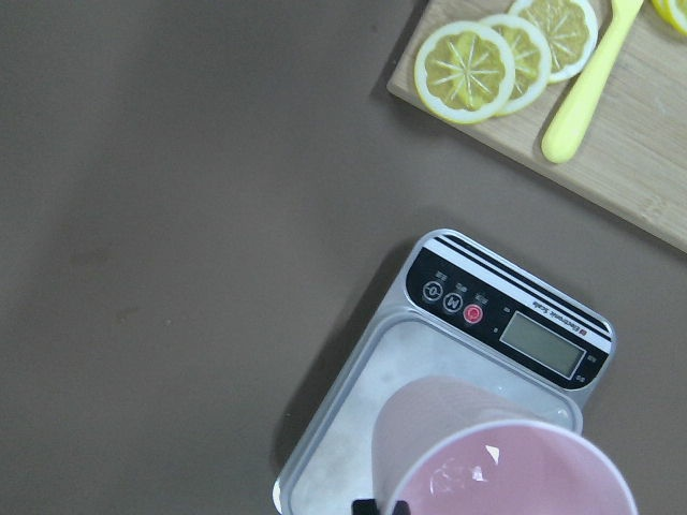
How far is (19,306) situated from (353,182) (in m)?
0.217

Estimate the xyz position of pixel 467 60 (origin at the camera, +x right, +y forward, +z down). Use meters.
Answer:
(0.072, 0.290, -0.116)

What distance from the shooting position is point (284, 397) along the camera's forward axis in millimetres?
322

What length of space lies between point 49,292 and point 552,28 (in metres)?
0.343

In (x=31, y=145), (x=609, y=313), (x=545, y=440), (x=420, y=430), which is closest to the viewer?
(x=420, y=430)

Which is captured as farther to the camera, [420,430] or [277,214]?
[277,214]

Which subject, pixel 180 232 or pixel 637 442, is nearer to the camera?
pixel 180 232

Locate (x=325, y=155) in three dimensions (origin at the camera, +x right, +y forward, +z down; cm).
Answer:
(-1.1, 31.1, -6.6)

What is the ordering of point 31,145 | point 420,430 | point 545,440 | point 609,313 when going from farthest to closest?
point 609,313
point 31,145
point 545,440
point 420,430

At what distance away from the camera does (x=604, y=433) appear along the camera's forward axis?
0.344 meters

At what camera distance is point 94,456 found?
1.028ft

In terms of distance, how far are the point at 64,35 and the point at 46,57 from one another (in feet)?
0.054

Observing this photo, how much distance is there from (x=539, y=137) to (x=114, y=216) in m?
0.263

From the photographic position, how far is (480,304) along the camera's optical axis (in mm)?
305

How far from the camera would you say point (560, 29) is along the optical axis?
0.300m

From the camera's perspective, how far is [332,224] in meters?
0.315

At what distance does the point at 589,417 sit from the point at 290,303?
8.64 inches

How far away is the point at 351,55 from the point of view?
308 mm

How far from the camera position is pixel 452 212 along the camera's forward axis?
0.321 meters

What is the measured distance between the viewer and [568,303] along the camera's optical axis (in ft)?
1.022

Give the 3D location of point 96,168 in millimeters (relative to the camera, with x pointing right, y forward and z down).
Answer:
(-149, 299, -55)

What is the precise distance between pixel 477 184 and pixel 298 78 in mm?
130

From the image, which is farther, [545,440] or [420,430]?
[545,440]
